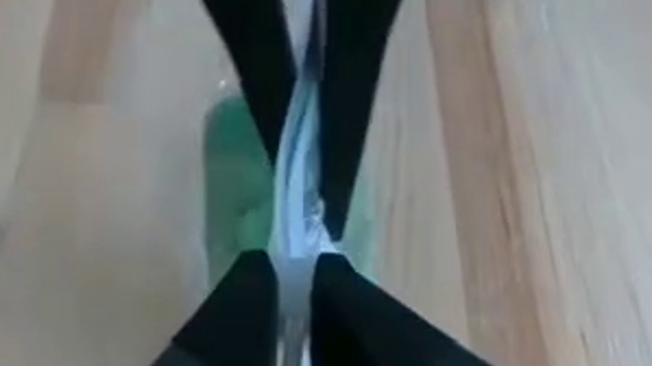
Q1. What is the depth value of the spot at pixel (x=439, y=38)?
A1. I'd say 34.0 centimetres.

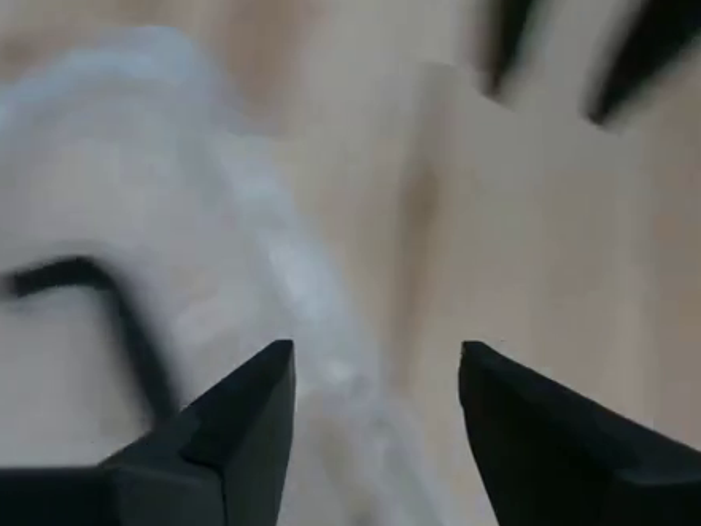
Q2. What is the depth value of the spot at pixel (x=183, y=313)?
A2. I'd say 17.4 centimetres.

